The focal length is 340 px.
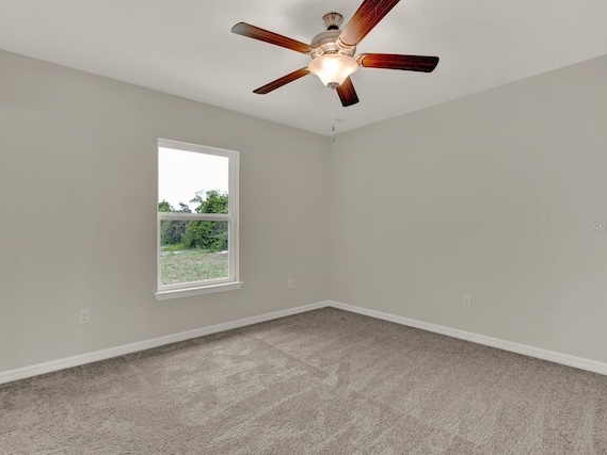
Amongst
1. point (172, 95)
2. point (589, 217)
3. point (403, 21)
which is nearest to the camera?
point (403, 21)

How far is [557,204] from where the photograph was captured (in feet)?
9.19

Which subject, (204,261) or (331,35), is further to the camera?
(204,261)

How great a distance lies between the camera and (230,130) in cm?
373

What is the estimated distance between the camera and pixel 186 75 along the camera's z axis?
287cm

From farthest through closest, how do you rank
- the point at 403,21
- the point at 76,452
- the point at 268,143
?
the point at 268,143 → the point at 403,21 → the point at 76,452

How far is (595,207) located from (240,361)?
3.09m

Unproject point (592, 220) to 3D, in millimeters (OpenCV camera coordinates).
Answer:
(2271, -59, 2636)

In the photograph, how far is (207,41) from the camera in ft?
7.73

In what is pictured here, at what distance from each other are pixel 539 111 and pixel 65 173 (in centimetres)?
399

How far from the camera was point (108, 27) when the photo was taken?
2.21m

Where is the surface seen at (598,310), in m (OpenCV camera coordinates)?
(2.29, 0.65, 2.60)

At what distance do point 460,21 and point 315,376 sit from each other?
2.63 m

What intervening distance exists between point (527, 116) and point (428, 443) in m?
2.77

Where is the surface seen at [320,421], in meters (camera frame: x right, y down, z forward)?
(0.10, 1.13, 1.97)

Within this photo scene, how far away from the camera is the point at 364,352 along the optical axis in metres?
3.04

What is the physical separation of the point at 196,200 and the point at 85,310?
1401 millimetres

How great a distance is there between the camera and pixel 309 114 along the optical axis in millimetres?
3843

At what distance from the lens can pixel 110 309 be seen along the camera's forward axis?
2920mm

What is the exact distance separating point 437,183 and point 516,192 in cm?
78

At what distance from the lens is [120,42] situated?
7.81 feet

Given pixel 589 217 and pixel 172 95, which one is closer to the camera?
pixel 589 217
